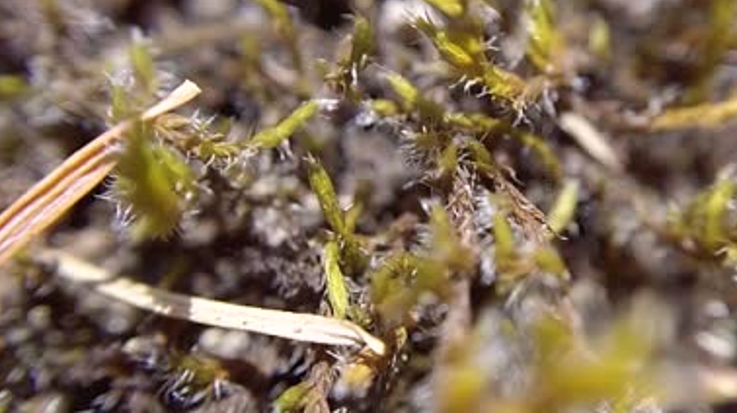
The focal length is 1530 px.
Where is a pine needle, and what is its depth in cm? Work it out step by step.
Position in the image: (215, 308)
Endpoints: (39, 258), (383, 347)
Apparent size = √((383 − 39)² + (347 − 258)²) = 355 px
Real size ≈ 1.3 cm
Depth = focal length × real size / apparent size = 1530 × 1.3 / 355 = 5.6 cm
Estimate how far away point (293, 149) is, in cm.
5.8
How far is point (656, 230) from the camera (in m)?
0.062
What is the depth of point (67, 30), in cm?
6.2
